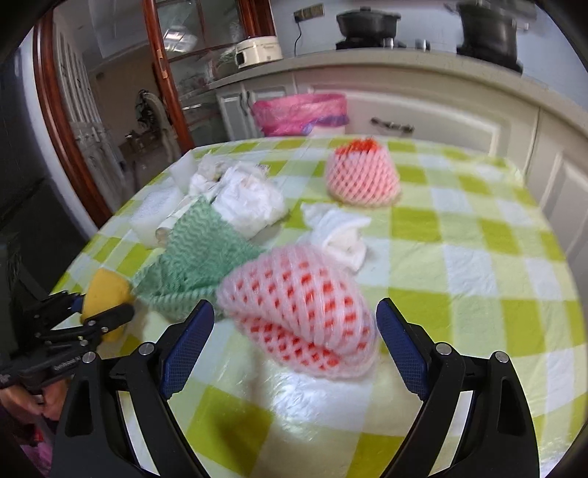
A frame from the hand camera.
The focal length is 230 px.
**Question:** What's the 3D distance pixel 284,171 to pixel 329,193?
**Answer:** roughly 103 mm

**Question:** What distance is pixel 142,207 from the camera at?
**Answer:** roughly 253 mm

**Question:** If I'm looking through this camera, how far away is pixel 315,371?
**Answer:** roughly 123 mm

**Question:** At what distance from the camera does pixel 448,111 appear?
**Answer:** roughly 357 mm

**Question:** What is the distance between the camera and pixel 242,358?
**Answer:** roughly 150 mm

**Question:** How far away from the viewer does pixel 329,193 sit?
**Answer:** roughly 282 mm

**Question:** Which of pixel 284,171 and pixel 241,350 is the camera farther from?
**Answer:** pixel 284,171

